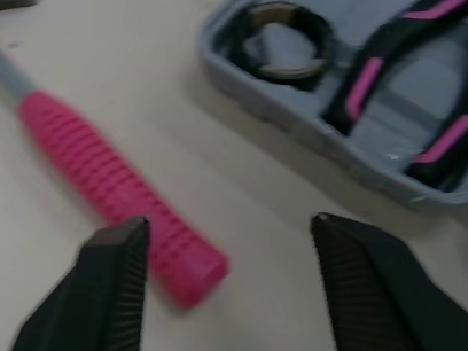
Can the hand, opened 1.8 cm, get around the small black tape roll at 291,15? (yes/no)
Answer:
No.
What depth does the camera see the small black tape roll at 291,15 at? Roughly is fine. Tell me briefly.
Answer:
The depth of the small black tape roll at 291,15 is 8 in.
